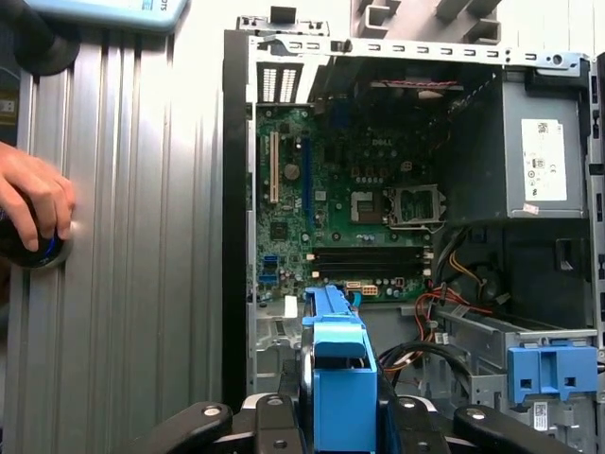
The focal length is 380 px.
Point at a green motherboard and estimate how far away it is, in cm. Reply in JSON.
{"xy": [326, 179], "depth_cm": 47.0}
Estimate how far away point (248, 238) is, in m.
0.305
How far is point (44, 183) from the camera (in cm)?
39.5
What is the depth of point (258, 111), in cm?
46.4
